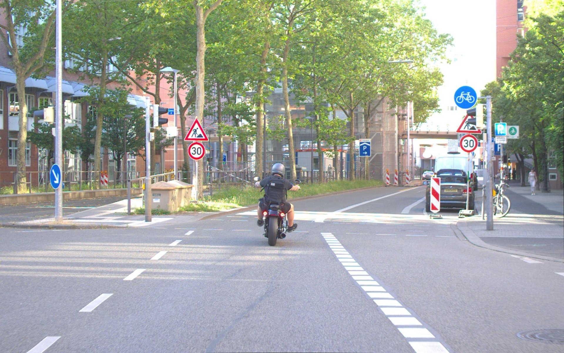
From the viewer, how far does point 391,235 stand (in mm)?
22934

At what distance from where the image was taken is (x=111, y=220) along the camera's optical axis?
88.3ft

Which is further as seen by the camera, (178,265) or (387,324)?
(178,265)

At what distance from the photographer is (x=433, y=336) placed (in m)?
8.72

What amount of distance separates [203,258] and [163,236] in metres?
5.09

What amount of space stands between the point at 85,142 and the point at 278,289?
2643 inches

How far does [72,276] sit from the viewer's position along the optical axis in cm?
1334

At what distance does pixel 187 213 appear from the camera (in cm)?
2970

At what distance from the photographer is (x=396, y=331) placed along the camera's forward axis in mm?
8928

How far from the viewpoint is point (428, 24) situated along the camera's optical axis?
78.7 m

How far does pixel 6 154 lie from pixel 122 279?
66.0 m

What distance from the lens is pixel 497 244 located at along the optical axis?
2064cm

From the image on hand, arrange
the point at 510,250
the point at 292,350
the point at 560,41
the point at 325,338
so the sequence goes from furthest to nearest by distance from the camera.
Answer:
the point at 560,41 → the point at 510,250 → the point at 325,338 → the point at 292,350

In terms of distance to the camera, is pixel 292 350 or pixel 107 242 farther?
pixel 107 242

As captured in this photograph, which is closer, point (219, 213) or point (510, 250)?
point (510, 250)

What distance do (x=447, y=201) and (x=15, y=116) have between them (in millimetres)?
53224

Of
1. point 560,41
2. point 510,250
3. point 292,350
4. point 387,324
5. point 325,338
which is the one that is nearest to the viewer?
point 292,350

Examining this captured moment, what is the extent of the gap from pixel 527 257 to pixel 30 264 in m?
8.50

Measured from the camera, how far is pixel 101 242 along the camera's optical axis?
19166mm

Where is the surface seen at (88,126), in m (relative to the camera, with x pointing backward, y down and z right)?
(-77.34, -3.55, -14.74)

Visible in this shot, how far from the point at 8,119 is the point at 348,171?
25.8m

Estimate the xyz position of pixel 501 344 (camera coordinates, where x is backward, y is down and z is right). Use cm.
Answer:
(-835, 141, 184)

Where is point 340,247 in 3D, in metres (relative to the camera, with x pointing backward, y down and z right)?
(-19.04, 1.40, 1.15)
